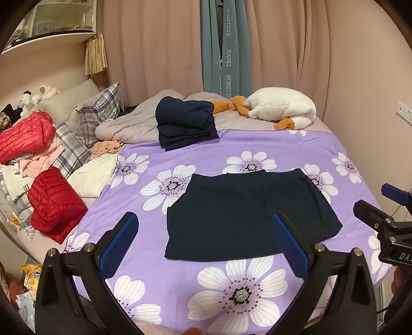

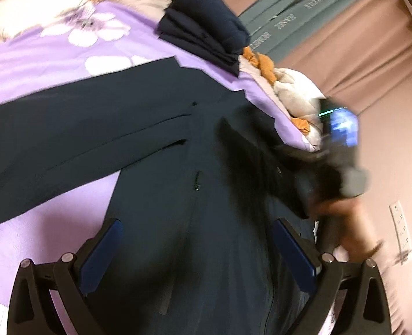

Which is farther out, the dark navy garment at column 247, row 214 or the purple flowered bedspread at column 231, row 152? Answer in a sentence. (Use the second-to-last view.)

Of the dark navy garment at column 247, row 214 and the purple flowered bedspread at column 231, row 152, the more distant from the viewpoint is the purple flowered bedspread.

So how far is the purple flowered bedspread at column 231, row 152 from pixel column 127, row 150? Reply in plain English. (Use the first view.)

Straight-line distance, the purple flowered bedspread at column 231, row 152 to pixel column 127, row 150: 20.9 in.

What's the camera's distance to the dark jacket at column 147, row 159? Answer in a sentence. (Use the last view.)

From the lens, the dark jacket at column 147, row 159 is about 7.9 in away.

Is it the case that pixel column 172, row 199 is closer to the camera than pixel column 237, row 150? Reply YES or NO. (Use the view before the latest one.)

YES

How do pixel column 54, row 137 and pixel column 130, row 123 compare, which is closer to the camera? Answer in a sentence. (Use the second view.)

Of pixel column 54, row 137 and pixel column 130, row 123, the camera is closer to pixel column 54, row 137.

